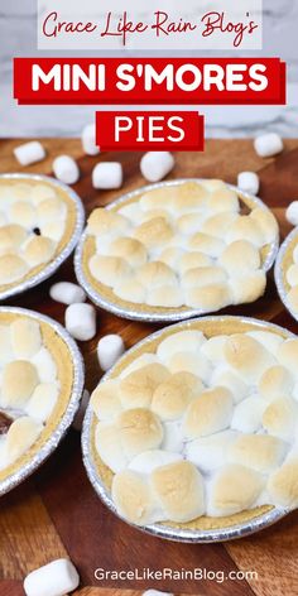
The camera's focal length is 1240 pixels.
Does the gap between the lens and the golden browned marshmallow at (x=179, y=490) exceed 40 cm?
yes
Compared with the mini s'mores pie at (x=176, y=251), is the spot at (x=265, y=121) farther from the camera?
yes
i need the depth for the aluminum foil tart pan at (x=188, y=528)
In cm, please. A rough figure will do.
57 cm
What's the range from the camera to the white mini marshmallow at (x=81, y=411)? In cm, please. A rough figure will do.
65 cm
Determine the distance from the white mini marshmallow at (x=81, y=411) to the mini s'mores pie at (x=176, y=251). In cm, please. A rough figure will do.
11 cm
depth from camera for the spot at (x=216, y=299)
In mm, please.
659 mm
